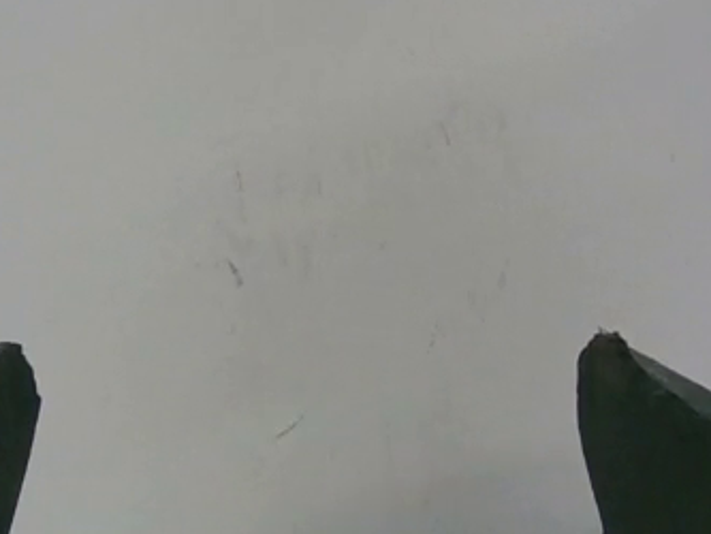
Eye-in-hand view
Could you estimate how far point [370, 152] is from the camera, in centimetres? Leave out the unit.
37.1
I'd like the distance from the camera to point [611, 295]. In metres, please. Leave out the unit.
0.329
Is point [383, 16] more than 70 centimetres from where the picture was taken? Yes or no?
no
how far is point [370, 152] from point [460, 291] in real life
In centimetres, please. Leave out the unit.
7.0
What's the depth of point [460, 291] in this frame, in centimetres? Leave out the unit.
34.3
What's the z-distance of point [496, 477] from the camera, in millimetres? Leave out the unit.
317
